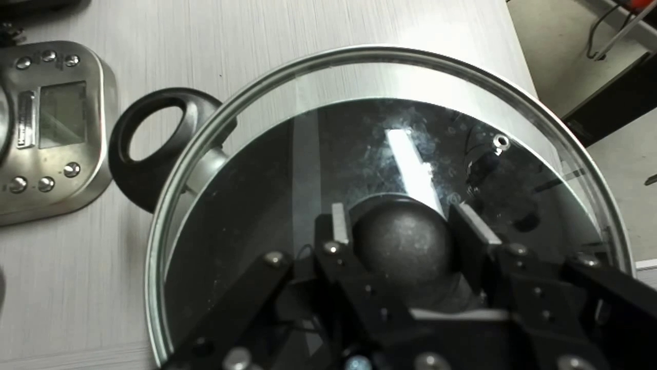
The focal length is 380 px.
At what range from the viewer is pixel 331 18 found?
1.261ft

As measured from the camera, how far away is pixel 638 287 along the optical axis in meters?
0.106

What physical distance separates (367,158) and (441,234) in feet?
0.248

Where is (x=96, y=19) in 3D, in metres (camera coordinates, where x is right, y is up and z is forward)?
(-0.247, 0.177, 0.403)

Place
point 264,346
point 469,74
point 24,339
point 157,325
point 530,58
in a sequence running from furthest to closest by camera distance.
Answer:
1. point 530,58
2. point 24,339
3. point 469,74
4. point 157,325
5. point 264,346

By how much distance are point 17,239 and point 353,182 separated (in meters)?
0.324

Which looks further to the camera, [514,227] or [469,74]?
[469,74]

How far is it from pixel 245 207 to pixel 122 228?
18.4cm

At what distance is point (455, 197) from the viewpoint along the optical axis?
21.2cm

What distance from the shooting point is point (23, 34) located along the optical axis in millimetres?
401

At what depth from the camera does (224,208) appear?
21.6cm

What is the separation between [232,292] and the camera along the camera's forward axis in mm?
101

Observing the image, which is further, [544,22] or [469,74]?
[544,22]

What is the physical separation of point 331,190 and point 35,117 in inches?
12.06

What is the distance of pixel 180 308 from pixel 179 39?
297 millimetres

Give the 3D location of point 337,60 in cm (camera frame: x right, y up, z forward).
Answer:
(0.6, 7.8, 23.6)

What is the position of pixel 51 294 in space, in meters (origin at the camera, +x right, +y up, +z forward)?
(-0.237, -0.094, 0.324)

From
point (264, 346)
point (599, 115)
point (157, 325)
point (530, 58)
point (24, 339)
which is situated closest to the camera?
point (264, 346)

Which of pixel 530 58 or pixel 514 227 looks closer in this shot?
pixel 514 227

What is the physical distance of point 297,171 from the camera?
221 millimetres

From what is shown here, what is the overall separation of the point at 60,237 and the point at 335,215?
308 mm

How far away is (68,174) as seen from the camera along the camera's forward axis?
0.331 meters

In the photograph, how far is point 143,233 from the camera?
0.335 meters
